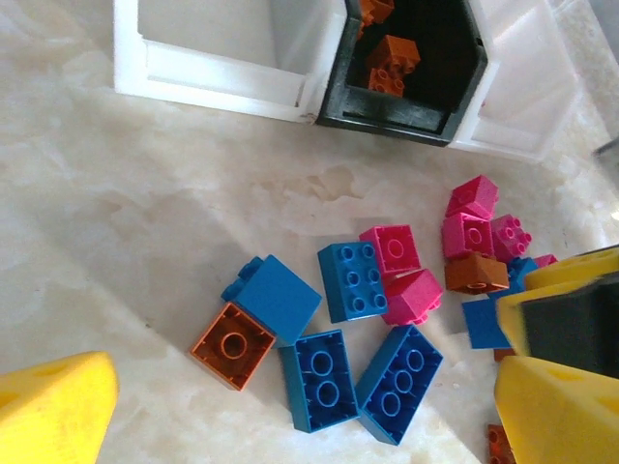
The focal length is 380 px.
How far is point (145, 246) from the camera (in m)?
0.208
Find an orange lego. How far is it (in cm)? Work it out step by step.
Position in the image: (235, 343)
Edges: (214, 371), (253, 321)
Size in pixels = √((253 − 214)² + (371 − 321)²) = 63 px
Real size ≈ 3.1 cm
Distance = focal length × real size ÷ size in pixels = 380 × 3.1 ÷ 63 = 18.7 cm
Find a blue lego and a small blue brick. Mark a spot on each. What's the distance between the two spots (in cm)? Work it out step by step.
Blue lego: pixel (269, 292), depth ≈ 19.7 cm
Small blue brick: pixel (486, 333), depth ≈ 26.6 cm
Gap in the image plane ≈ 15.2 cm
Depth gap = 26.6 − 19.7 = 6.9 cm
Straight-line distance = √(gap in the image plane² + depth gap²) = √(15.2² + 6.9²) = 16.7 cm
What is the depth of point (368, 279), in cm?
23.7
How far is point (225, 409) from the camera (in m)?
0.199
